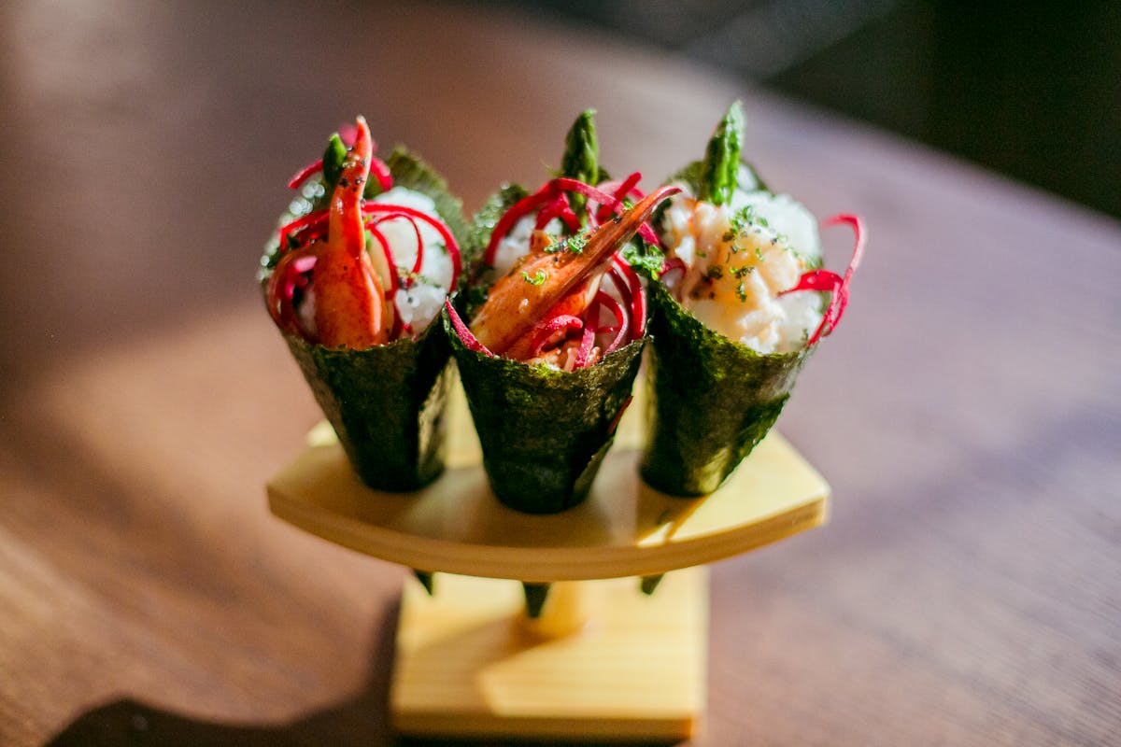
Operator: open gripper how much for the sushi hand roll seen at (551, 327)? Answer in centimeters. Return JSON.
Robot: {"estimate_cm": 5.0}
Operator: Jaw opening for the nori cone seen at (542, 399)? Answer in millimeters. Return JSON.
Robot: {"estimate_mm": 44}
